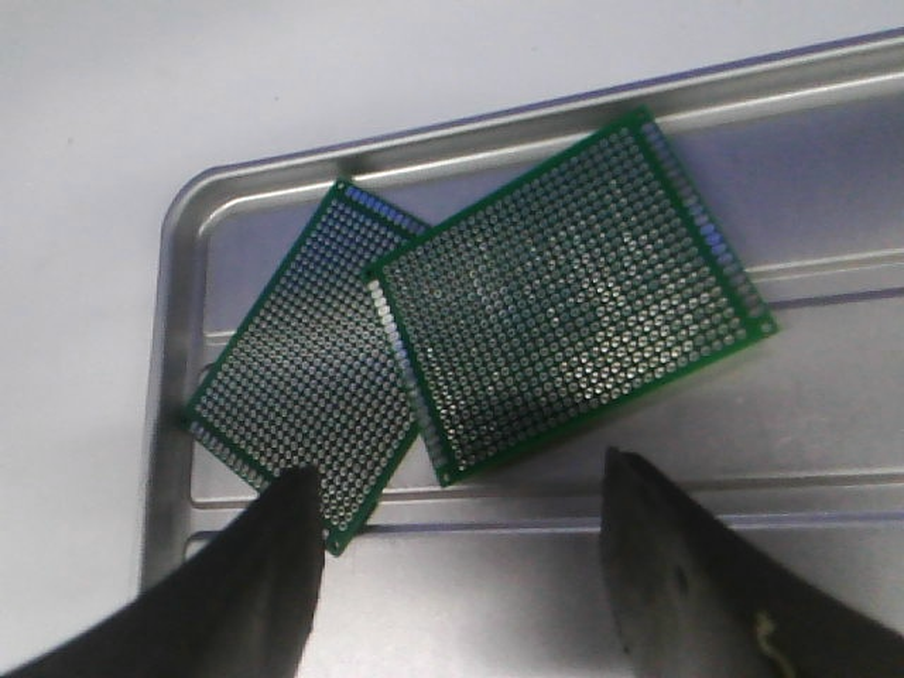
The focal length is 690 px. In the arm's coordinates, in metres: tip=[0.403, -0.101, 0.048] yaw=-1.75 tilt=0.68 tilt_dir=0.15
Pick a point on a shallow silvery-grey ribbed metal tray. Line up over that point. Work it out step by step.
Shallow silvery-grey ribbed metal tray: at (472, 578)
Going straight down, the gripper lands at: (513, 516)
Gap right in the picture ≈ -0.011 m
Gap up in the picture ≈ -0.013 m
Picture right, in the arm's axes = (cos(yaw), sin(yaw)) = (cos(-1.75), sin(-1.75)) = (-0.178, -0.984)
Picture up, in the arm's axes = (-sin(yaw), cos(yaw)) = (0.984, -0.178)
Move = gap right × picture right + gap up × picture up = -0.011 × (-0.178, -0.984) + (-0.013) × (0.984, -0.178) = (-0.011, 0.013) m
New position = tip + move = (0.403, -0.101) + (-0.011, 0.013) = (0.392, -0.088) m
Length of the move = √((-0.011)² + 0.013²) = 0.017 m
Lined up before the move (within 0.02 m)? 0.017 < 0.02, so yes
